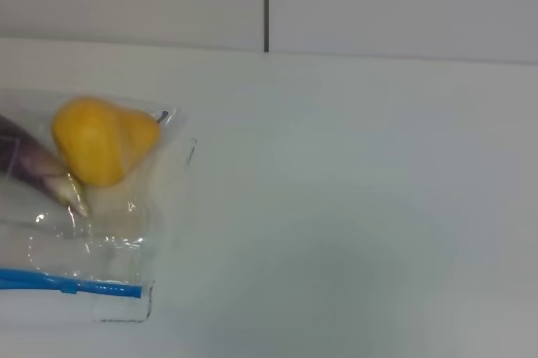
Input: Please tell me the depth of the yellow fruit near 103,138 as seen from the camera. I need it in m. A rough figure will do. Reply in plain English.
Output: The camera is separated from the yellow fruit near 103,138 by 0.51 m.
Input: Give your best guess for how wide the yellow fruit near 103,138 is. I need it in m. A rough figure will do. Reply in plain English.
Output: The true width of the yellow fruit near 103,138 is 0.07 m.
